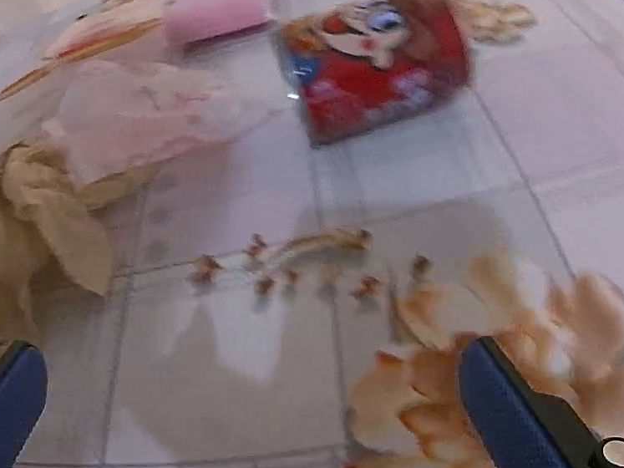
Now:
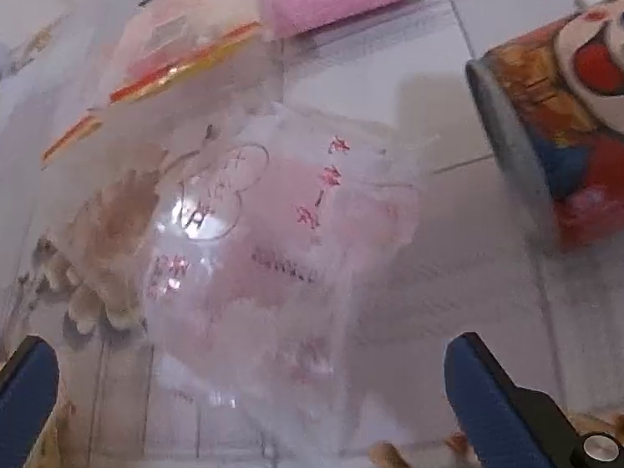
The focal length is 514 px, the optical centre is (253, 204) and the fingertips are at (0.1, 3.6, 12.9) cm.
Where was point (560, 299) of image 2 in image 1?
[324, 173]
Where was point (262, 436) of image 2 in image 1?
[122, 262]
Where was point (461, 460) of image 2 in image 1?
[253, 259]
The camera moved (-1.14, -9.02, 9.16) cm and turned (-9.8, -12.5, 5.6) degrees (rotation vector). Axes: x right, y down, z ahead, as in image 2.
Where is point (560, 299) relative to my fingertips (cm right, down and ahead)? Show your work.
Match in image 1: (324, 173)
Lens distortion: noticeable, but triangulation still works here
Without the rotation = (324, 173) rotated by (9.8, 12.5, -5.6) degrees = (439, 65)
Shift in y = 65 - 299 = -234 px
Pixels from centre = 65 - 204 = -139 px
Depth = (focal length · move down - pixels from centre · move ahead) / shift = (514 · (-9.02) - (-139) · 9.16) / (-234) = (-4636.28 - (-1273.24)) / (-234) = -3363.04 / (-234) = 14.4 cm
Right of the camera ≈ 10.0 cm
Down from the camera ≈ 3.1 cm
Offset = (right, down, depth) - fingertips = (10.0, 3.1, 14.4) - (0.1, 3.6, 12.9) = (9.9, -0.5, 1.5) cm
Between the fingers? no
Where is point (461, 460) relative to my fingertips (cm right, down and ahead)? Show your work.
Match in image 1: (253, 259)
Lens distortion: too large to triangulate
Estimated depth ≈ 12.6 cm
Right of the camera ≈ 6.0 cm
Down from the camera ≈ 7.4 cm
Offset = (right, down, depth) - fingertips = (6.0, 7.4, 12.6) - (0.1, 3.6, 12.9) = (5.9, 3.8, -0.3) cm
Between the fingers? no
